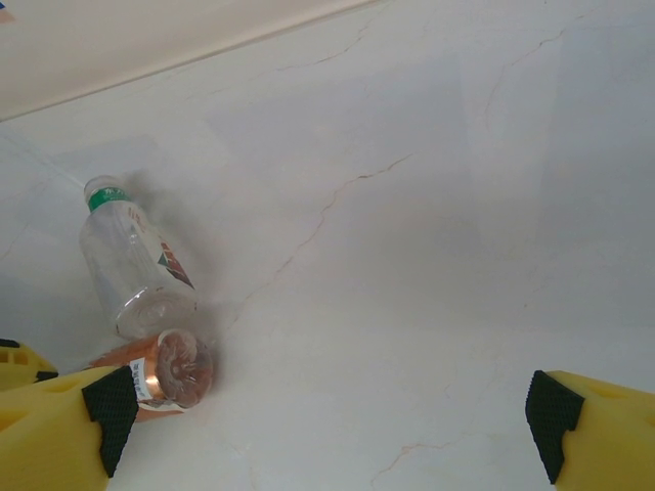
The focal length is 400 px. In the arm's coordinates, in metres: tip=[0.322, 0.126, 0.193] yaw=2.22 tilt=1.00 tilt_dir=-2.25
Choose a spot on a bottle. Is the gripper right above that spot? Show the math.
Bottle: at (144, 288)
Going straight down, the gripper lands at: (434, 433)
Error right in the image ≈ -0.190 m
Error up in the image ≈ 0.095 m
Image right, in the arm's axes = (cos(yaw), sin(yaw)) = (cos(2.22), sin(2.22)) = (-0.605, 0.797)
Image up, in the arm's axes = (-sin(yaw), cos(yaw)) = (-0.797, -0.605)
Move = error right × image right + error up × image up = -0.190 × (-0.605, 0.797) + 0.095 × (-0.797, -0.605) = (0.039, -0.209) m
New position = tip + move = (0.322, 0.126) + (0.039, -0.209) = (0.361, -0.083) m
Length of the move = √(0.039² + (-0.209)²) = 0.213 m
Lined up (within 0.02 m)? 0.213 ≥ 0.02, so no
